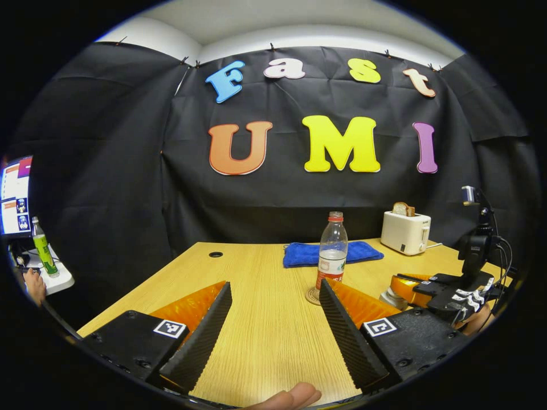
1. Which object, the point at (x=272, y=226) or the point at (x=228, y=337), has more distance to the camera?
The point at (x=272, y=226).
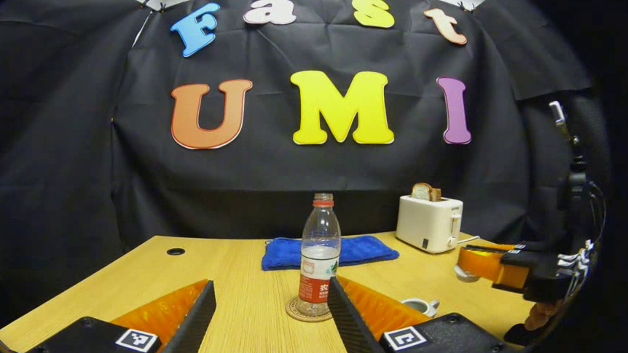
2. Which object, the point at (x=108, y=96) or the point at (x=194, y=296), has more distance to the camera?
The point at (x=108, y=96).
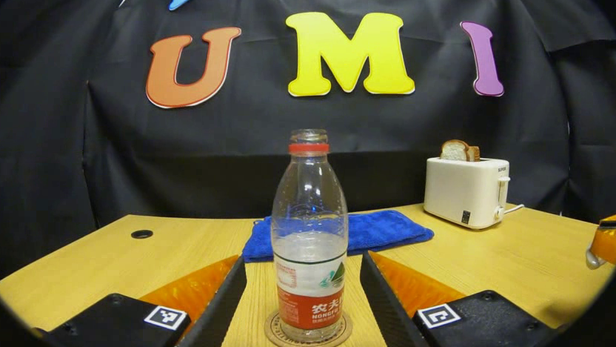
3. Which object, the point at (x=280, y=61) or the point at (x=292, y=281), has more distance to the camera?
The point at (x=280, y=61).
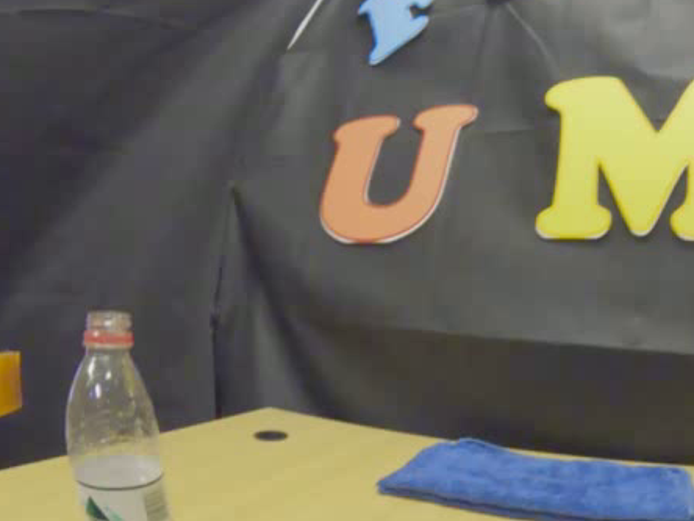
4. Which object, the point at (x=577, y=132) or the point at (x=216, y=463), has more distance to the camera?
The point at (x=577, y=132).
